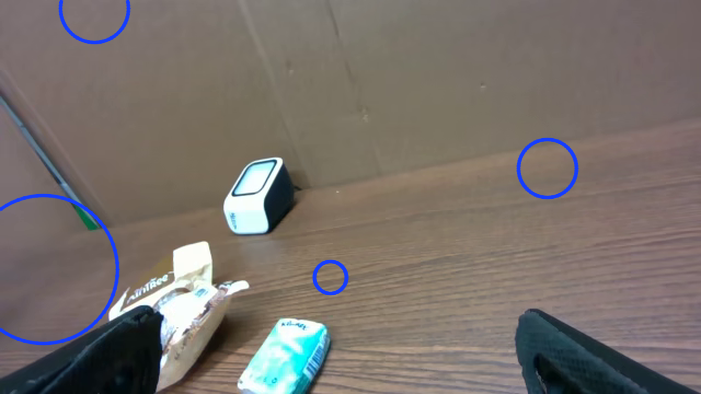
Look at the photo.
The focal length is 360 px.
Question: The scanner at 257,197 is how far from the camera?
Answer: Roughly 0.577 meters.

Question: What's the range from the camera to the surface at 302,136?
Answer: Roughly 0.663 meters.

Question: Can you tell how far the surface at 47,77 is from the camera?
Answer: Roughly 0.764 meters.

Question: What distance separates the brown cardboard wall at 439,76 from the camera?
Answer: Roughly 0.551 meters.

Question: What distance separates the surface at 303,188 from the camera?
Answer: Roughly 0.722 meters.

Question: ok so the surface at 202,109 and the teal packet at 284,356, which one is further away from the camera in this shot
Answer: The surface at 202,109.

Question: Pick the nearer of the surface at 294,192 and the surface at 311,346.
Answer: The surface at 311,346.

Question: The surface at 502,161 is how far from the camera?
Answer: Roughly 0.556 meters.

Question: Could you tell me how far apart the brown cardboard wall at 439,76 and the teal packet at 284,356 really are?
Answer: Roughly 0.453 meters.

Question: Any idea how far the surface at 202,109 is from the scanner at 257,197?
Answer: Roughly 0.253 meters.

